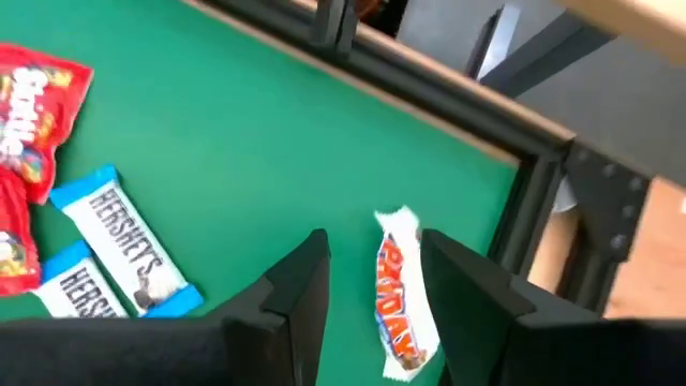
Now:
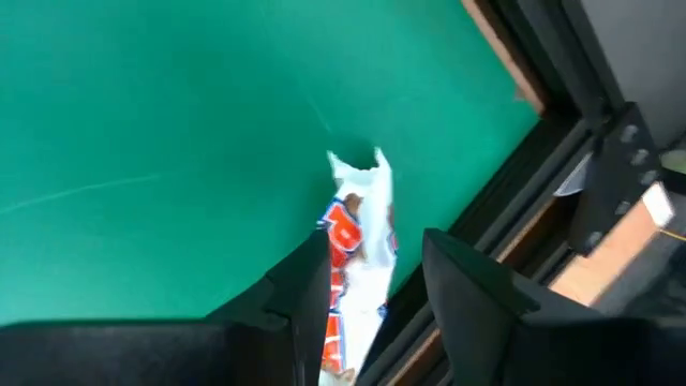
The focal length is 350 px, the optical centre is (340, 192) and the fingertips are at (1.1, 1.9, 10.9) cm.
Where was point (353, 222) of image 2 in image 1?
[396, 247]
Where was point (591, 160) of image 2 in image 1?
[567, 181]
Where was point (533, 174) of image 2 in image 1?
[525, 200]
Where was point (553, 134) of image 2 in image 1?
[527, 172]
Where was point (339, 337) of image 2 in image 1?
[409, 329]
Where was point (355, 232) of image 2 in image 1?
[399, 252]
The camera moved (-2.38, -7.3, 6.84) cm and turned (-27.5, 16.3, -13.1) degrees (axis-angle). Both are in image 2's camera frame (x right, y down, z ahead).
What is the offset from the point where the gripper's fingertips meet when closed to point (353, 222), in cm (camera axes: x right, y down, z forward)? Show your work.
In image 1: (396, 247)
Lens distortion: small
Without the rotation = (396, 247) rotated by (27.5, -16.3, 13.1) degrees = (301, 75)
Disparity in y = 75 - 222 = -147 px
Pixels from centre = 75 - 192 = -117 px
Depth = (focal length * move down - pixels from centre * move ahead) / disparity = (350 * (-7.3) - (-117) * 6.84) / (-147) = (-2555 - (-800.28)) / (-147) = -1754.72 / (-147) = 11.9 cm
Right of the camera = (x - centre x) * depth / focal length = (353 - 340) * 11.9 / 350 = 0.4 cm
Down from the camera = (y - centre y) * depth / focal length = (222 - 192) * 11.9 / 350 = 1.0 cm
Offset = (right, down, depth) - fingertips = (0.4, 1.0, 11.9) - (1.1, 1.9, 10.9) = (-0.7, -0.9, 1.0) cm
If I closed now, would that point be between the fingertips? maybe
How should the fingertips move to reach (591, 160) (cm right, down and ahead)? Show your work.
In image 1: (567, 181)
Lens distortion: small
Without the rotation = (567, 181) rotated by (27.5, -16.3, 13.1) degrees = (475, 53)
Disparity in x = 475 - 591 = -116 px
Pixels from centre = 475 - 340 = 135 px
Depth = (focal length * move right - pixels from centre * move ahead) / disparity = (350 * (-2.38) - 135 * 6.84) / (-116) = (-833 - 923.4) / (-116) = -1756.4 / (-116) = 15.1 cm
Right of the camera = (x - centre x) * depth / focal length = (591 - 340) * 15.1 / 350 = 10.8 cm
Down from the camera = (y - centre y) * depth / focal length = (160 - 192) * 15.1 / 350 = -1.4 cm
Offset = (right, down, depth) - fingertips = (10.8, -1.4, 15.1) - (1.1, 1.9, 10.9) = (9.7, -3.3, 4.2) cm
If I closed now, would that point be between the fingertips? no
